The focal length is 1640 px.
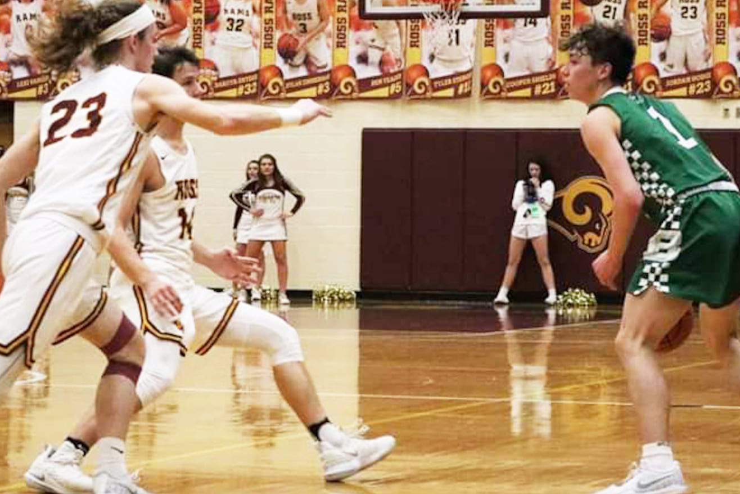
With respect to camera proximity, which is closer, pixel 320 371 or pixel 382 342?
pixel 320 371

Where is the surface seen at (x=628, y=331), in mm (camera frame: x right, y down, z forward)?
(940, 306, 5985)

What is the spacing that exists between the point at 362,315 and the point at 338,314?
0.29m

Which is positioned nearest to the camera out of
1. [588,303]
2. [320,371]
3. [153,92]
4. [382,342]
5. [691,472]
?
[153,92]

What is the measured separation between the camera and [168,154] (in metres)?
6.38

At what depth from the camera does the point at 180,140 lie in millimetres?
6471

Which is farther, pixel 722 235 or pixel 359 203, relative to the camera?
pixel 359 203

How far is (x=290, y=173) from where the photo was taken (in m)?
23.4

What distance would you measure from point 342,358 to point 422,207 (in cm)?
1053

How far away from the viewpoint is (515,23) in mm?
22423

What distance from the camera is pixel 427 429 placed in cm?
826

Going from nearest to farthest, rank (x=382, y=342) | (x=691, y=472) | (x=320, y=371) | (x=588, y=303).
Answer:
(x=691, y=472)
(x=320, y=371)
(x=382, y=342)
(x=588, y=303)

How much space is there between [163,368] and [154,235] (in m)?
0.55

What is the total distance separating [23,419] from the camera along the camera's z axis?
8409 millimetres

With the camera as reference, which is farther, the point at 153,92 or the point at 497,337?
the point at 497,337

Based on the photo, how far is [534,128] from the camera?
2255cm

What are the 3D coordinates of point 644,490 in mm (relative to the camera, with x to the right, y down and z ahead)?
(964, 857, 5779)

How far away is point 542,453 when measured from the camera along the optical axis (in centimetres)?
730

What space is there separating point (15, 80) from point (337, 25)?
495cm

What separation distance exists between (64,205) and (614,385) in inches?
243

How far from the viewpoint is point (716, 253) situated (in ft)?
19.3

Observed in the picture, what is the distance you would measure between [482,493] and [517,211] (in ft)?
53.1

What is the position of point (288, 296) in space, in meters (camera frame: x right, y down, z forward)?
(-1.17, 0.70, 23.42)
